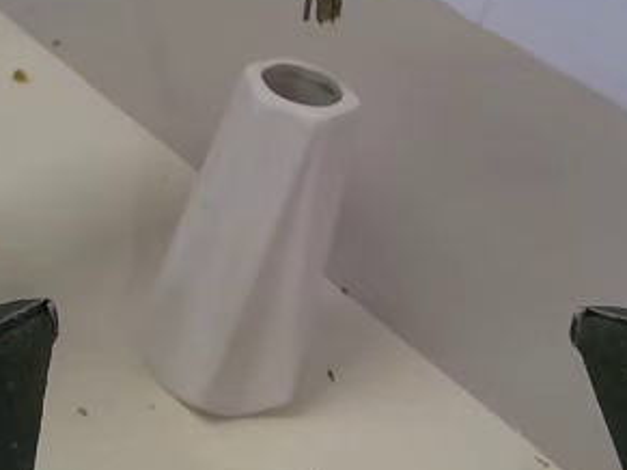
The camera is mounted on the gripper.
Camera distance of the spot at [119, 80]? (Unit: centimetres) Close to 56cm.
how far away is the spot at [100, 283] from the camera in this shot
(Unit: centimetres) About 41cm from the camera.
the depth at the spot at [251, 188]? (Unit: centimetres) About 31cm from the camera.
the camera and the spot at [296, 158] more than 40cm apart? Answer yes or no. No
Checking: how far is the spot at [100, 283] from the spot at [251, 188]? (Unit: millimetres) Roughly 137mm in a straight line.
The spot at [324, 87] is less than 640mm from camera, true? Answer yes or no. Yes
